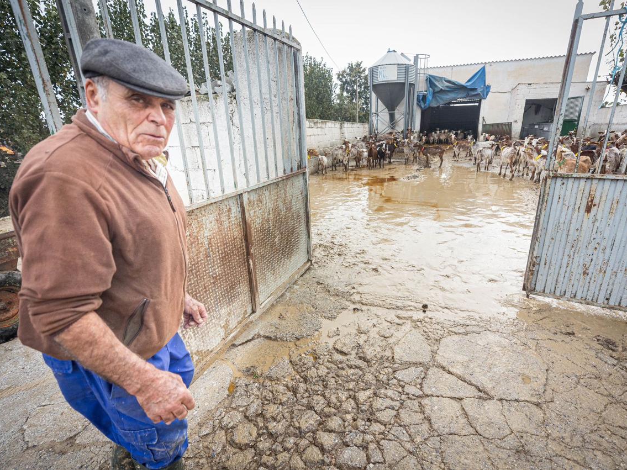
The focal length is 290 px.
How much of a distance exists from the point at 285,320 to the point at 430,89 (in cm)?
1969

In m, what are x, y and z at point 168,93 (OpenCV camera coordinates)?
(-0.55, -0.54, 1.13)

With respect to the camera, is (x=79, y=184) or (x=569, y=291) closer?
(x=79, y=184)

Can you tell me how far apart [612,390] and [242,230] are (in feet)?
11.0

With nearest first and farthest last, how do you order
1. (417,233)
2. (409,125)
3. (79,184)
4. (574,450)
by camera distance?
(79,184) → (574,450) → (417,233) → (409,125)

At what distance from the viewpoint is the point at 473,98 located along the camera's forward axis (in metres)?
18.3

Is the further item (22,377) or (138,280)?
(22,377)

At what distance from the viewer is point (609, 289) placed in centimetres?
296

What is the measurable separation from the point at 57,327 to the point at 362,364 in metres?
2.28

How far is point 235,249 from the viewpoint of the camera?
2.86 m

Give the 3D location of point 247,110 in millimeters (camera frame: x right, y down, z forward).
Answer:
(-800, -1525, 3608)

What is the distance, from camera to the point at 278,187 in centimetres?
345

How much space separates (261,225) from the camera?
127 inches

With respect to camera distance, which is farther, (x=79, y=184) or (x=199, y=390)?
(x=199, y=390)

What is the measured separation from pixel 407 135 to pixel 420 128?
5755mm

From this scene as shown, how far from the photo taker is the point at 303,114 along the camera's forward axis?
378cm

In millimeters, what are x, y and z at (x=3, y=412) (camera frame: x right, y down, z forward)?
(-2417, 1381, 2346)

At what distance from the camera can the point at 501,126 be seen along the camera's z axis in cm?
2157

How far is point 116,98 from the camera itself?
107cm

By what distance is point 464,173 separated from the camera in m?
12.0

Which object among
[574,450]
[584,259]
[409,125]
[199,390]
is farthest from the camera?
[409,125]

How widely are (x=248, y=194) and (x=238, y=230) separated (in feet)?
1.25

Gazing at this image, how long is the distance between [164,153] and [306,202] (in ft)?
8.32
